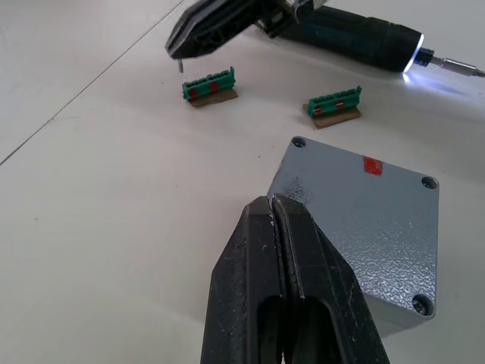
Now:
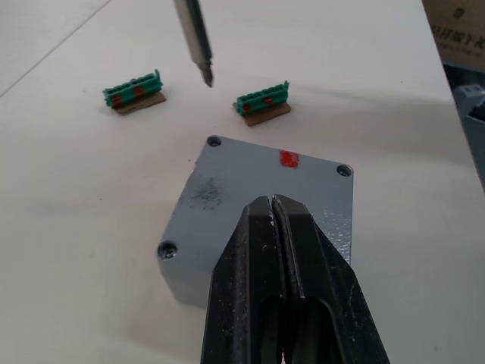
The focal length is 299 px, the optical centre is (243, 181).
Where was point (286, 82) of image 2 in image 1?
[358, 87]
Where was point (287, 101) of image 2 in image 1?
[357, 106]
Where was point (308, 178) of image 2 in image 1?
[392, 187]
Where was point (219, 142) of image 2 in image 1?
[304, 144]
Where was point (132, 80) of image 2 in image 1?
[209, 76]
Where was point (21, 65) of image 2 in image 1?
[107, 56]
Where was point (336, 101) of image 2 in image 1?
[408, 110]
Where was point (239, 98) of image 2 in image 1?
[311, 100]
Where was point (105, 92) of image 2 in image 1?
[184, 85]
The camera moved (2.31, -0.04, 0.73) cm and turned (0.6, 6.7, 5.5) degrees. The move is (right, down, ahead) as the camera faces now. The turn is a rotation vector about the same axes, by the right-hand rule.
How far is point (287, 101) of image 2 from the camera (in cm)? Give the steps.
Same point in image 1: (357, 106)
Lens distortion: small
Without the rotation = (357, 106) rotated by (-0.6, -6.7, -5.5) degrees = (311, 103)
Parallax in x = 311 − 287 = 24 px
Pixels from centre = 311 − 243 = 68 px
Depth = (focal length × move right − pixels from centre × move ahead) ÷ parallax = (299 × 2.31 − 68 × 0.73) ÷ 24 = (690.69 − 49.64) ÷ 24 = 641.05 ÷ 24 = 26.7 cm
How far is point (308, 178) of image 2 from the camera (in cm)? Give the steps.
Same point in image 1: (392, 187)
Lens distortion: small
Without the rotation = (392, 187) rotated by (-0.6, -6.7, -5.5) degrees = (351, 178)
Parallax in x = 351 − 308 = 43 px
Pixels from centre = 351 − 243 = 108 px
Depth = (focal length × move right − pixels from centre × move ahead) ÷ parallax = (299 × 2.31 − 108 × 0.73) ÷ 43 = (690.69 − 78.84) ÷ 43 = 611.85 ÷ 43 = 14.2 cm
